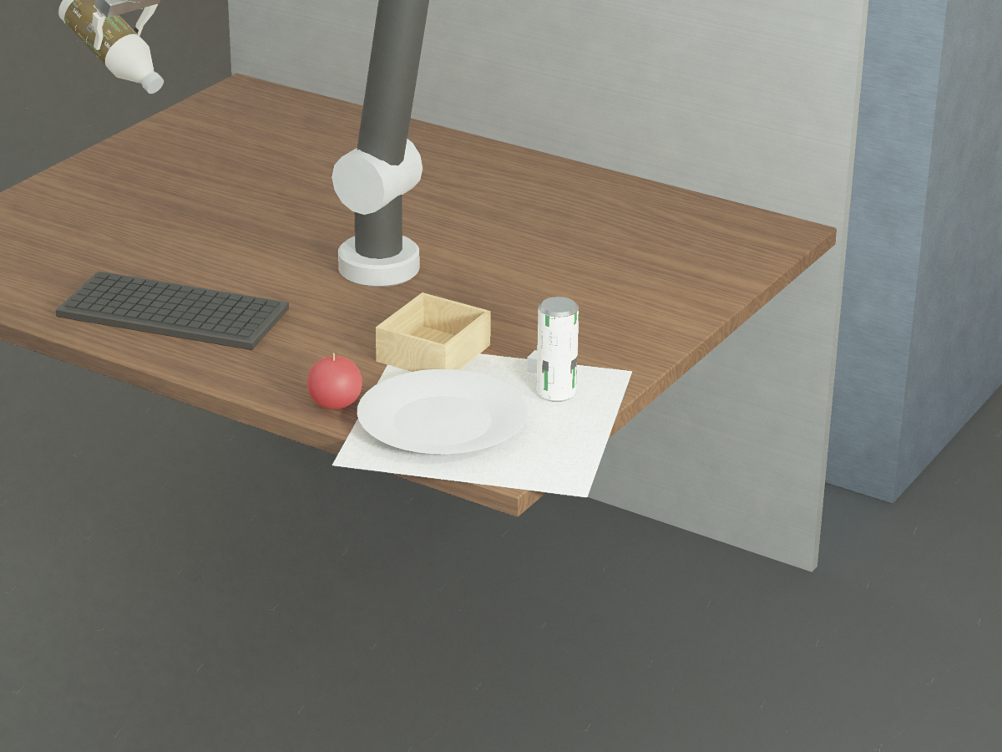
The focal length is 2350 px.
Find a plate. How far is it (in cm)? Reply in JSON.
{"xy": [442, 411], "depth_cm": 308.7}
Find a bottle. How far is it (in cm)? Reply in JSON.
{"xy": [114, 45], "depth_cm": 351.5}
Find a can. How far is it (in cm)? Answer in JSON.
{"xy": [557, 348], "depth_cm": 307.7}
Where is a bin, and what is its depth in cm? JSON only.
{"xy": [432, 334], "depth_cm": 327.8}
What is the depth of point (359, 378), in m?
3.081
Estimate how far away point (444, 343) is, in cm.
325.4
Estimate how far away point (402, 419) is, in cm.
306.9
